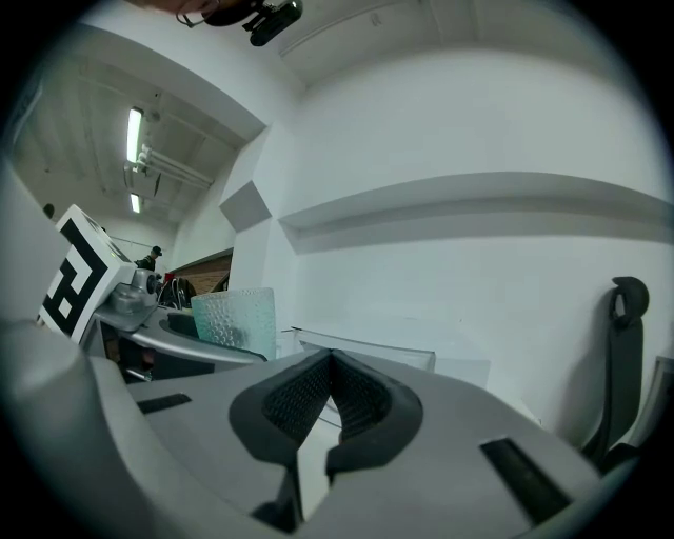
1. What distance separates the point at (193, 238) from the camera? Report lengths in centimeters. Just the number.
193.7
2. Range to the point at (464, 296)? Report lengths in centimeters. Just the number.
43.7
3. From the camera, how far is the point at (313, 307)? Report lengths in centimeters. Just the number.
73.1
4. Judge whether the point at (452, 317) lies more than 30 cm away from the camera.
Yes
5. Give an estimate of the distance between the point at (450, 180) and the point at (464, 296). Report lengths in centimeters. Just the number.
37.7
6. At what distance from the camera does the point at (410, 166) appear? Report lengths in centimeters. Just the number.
44.7
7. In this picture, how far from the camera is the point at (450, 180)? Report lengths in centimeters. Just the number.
40.0
